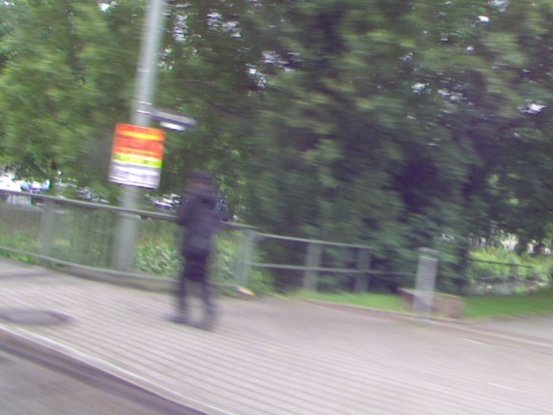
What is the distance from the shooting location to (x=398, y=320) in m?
10.00

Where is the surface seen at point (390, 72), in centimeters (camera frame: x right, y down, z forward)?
(195, -222, 1194)

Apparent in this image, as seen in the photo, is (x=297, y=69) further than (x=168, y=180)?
No

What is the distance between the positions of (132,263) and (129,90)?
2961 mm

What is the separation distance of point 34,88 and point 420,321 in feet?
28.2

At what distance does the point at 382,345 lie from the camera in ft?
25.6

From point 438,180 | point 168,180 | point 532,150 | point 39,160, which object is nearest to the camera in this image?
point 168,180

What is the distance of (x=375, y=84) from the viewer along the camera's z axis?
12.1m

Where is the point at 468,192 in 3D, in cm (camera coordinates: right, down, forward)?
(552, -42, 1974)

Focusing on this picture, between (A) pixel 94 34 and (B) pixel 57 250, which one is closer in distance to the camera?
(B) pixel 57 250

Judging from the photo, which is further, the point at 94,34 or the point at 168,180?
the point at 168,180

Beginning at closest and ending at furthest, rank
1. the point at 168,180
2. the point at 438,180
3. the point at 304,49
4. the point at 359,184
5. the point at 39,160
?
the point at 304,49, the point at 359,184, the point at 168,180, the point at 438,180, the point at 39,160

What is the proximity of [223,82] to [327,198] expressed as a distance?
2828 mm

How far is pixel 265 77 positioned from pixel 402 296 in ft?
16.0

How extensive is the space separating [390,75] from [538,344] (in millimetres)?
5521

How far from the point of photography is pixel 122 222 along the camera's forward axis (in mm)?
10795

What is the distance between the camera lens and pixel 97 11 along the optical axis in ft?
41.5

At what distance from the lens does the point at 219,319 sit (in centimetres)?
785

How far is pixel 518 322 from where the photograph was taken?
40.9 feet

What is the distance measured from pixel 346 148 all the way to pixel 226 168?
4.00 meters

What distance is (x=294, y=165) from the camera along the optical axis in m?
13.1

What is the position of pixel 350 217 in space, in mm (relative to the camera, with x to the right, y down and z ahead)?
(1434, 188, 13429)

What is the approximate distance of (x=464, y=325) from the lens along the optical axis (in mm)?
10649
